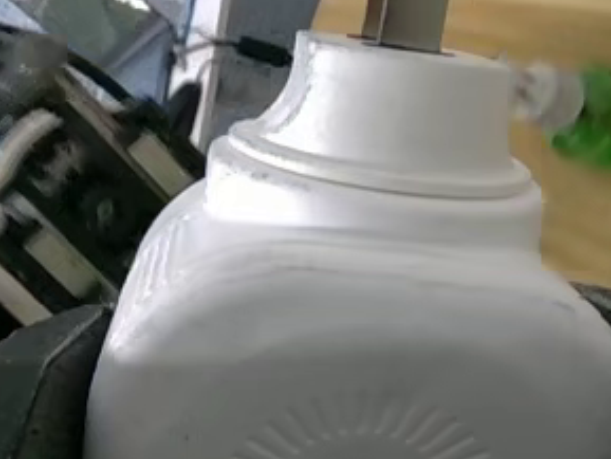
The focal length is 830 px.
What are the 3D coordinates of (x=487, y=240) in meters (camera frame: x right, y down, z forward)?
(0.018, 0.001, 0.082)

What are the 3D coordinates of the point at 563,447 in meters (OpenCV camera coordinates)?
(0.025, 0.021, 0.080)

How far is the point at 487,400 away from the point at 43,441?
4.1cm

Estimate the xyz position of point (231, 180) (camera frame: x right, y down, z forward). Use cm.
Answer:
(-0.8, -0.5, 8.7)

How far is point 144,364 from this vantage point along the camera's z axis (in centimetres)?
7.5

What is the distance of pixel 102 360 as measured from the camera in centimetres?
7.9

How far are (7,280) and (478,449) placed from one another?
0.458ft

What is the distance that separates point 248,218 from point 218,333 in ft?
0.048

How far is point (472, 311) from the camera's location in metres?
0.076

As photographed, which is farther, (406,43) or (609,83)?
(609,83)

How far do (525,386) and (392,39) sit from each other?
38mm

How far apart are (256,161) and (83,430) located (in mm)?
32

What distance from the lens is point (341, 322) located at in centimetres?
7.5

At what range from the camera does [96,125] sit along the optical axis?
0.203 meters

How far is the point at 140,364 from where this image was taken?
7.5 cm

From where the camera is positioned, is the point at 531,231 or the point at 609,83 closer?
the point at 531,231

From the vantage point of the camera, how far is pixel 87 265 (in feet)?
0.647

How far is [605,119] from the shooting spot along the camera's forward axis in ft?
1.256

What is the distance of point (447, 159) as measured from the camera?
0.081 m
